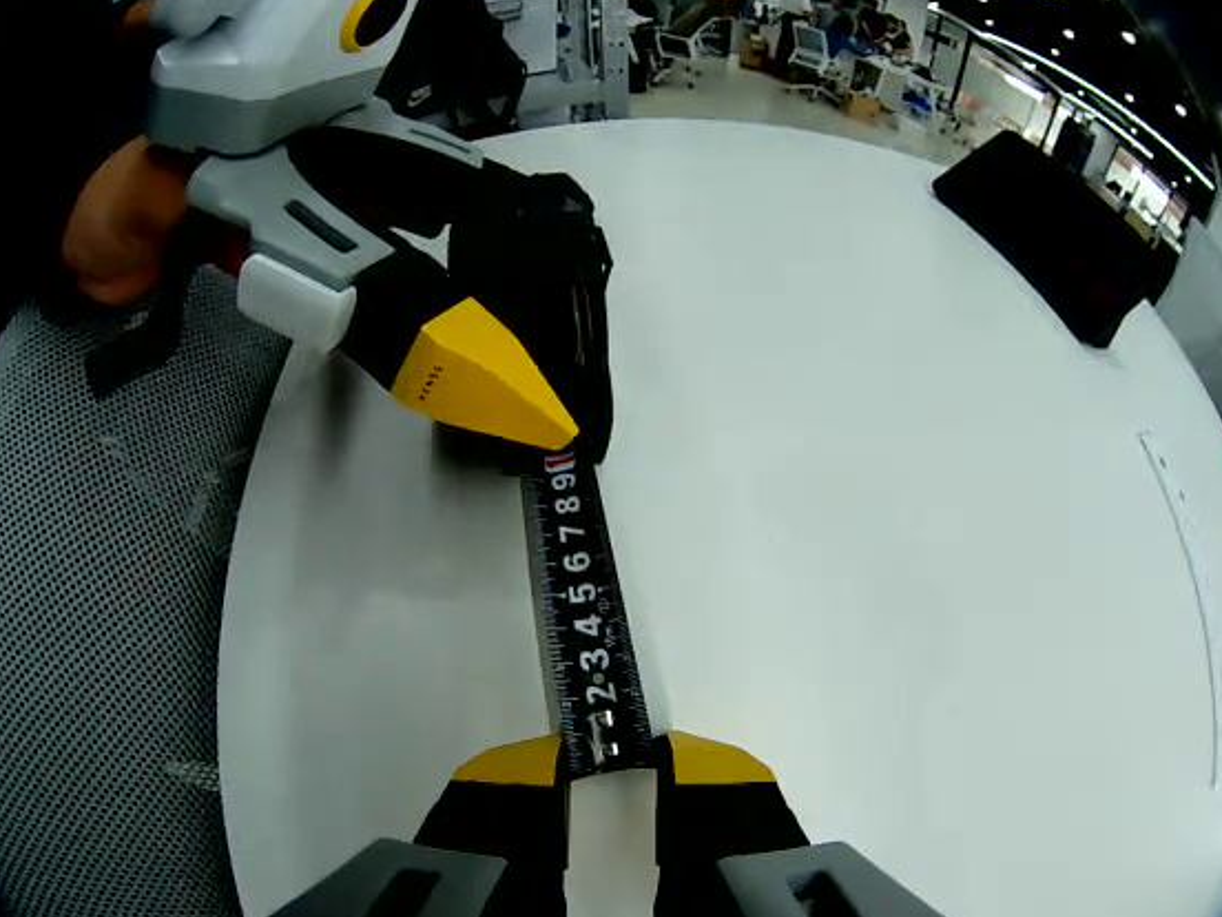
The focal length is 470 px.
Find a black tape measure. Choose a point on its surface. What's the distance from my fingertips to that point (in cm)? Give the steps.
Where the fingertips would meet: at (629, 715), depth ~ 12.5 cm
Black tape measure: at (592, 670), depth ~ 11.4 cm
Forward = object depth - fingertip depth = 11.4 - 12.5 = -1.1 cm
Right of the fingertips ~ -1.0 cm
Down from the fingertips ~ -1.9 cm
Distance = sqrt(forward**2 + right**2 + down**2) = sqrt((-1.1)**2 + (-1.0)**2 + (-1.9)**2) = 2.4 cm
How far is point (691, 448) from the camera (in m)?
0.17
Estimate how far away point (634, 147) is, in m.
0.32
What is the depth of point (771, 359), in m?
0.18
